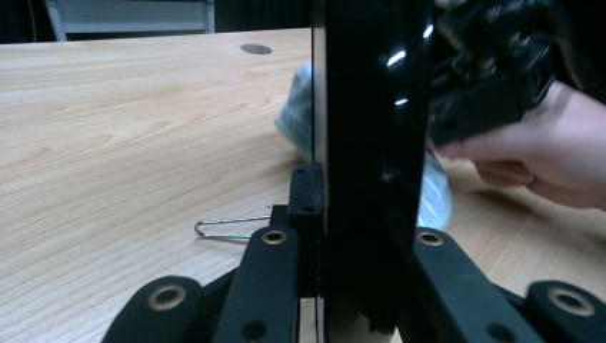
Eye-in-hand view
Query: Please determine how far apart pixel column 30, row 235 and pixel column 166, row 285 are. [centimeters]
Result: Straight line: 16.9 cm.
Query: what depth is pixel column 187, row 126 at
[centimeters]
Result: Roughly 28.6 cm from the viewpoint.
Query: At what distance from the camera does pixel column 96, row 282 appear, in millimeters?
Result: It's 160 mm away.
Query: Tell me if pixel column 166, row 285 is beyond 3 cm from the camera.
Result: yep
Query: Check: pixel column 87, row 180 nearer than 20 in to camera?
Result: yep
